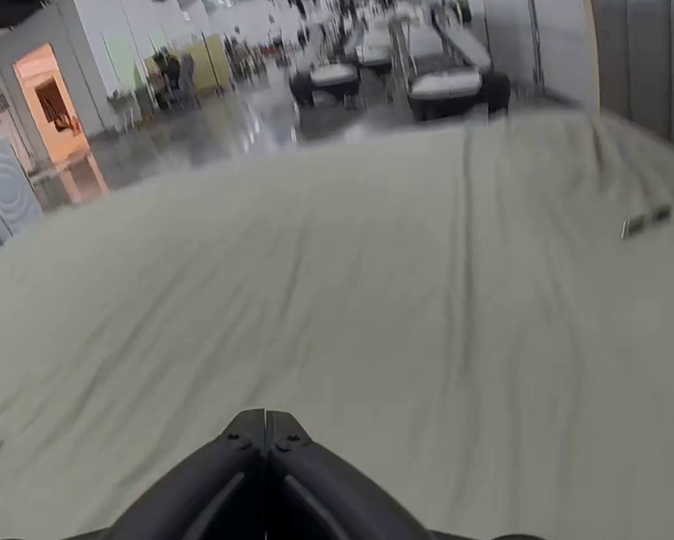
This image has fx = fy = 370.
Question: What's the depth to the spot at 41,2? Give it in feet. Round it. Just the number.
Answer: 14

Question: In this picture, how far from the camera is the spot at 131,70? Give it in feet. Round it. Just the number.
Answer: 20

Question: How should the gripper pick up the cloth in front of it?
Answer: Pinch a raised fold gently between the fingertips and lift slowly so the cloth doesn't snag.

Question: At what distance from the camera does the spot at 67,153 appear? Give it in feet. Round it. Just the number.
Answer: 20

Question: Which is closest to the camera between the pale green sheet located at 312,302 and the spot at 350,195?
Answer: pale green sheet located at 312,302

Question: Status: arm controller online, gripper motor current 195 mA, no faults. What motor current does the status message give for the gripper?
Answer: 195 mA

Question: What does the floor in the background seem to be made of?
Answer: Polished concrete or a similar glossy material

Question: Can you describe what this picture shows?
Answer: A dark gripper with its fingers closed points over a wrinkled, pale cloth-covered surface, with a large room with a shiny floor and several pieces of equipment in the background.

